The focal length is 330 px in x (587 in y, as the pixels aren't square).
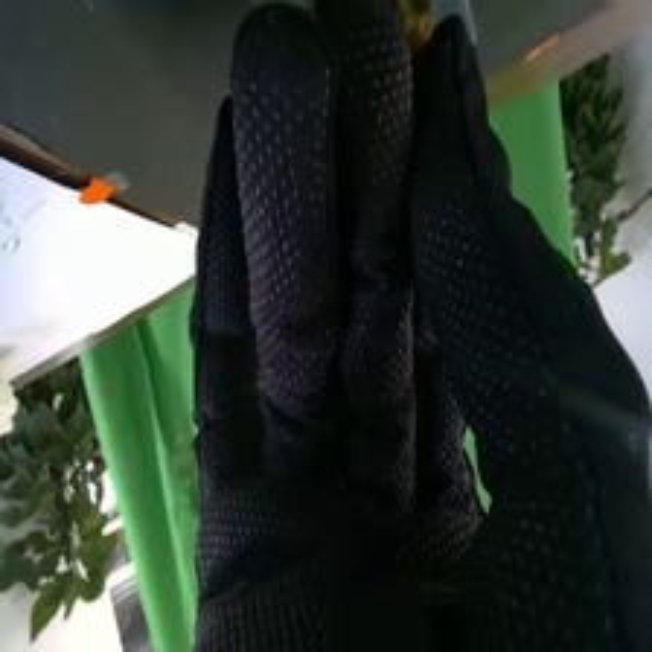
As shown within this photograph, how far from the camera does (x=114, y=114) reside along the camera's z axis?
0.10 m

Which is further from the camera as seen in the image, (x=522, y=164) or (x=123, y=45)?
(x=522, y=164)

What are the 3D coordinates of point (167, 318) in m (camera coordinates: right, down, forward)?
(-0.689, -0.012, 1.394)

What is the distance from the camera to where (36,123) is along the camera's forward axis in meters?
0.09

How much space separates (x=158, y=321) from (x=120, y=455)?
13.27 inches

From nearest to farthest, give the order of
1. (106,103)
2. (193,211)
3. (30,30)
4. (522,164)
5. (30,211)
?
(30,30) < (106,103) < (30,211) < (193,211) < (522,164)

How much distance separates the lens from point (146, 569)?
4.522 ft

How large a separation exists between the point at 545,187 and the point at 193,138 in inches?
52.59

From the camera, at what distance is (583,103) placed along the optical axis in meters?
1.88

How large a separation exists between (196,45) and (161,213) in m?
0.10

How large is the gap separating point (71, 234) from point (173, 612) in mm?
1540

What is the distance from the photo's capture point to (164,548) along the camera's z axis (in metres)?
1.39

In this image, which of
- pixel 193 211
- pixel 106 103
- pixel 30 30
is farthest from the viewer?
pixel 193 211

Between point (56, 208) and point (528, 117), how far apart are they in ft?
4.44

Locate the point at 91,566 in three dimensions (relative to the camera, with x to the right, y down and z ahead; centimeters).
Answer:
(-191.6, 110.0, 262.8)

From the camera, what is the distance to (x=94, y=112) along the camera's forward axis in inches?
3.66

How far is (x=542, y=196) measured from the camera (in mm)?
1154

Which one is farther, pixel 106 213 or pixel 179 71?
pixel 106 213

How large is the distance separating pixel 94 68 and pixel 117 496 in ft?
5.12

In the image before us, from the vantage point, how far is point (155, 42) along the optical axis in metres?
0.08

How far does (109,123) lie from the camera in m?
0.10

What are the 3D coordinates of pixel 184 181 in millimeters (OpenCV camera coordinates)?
(-67, -37, 152)

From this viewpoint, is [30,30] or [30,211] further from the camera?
[30,211]
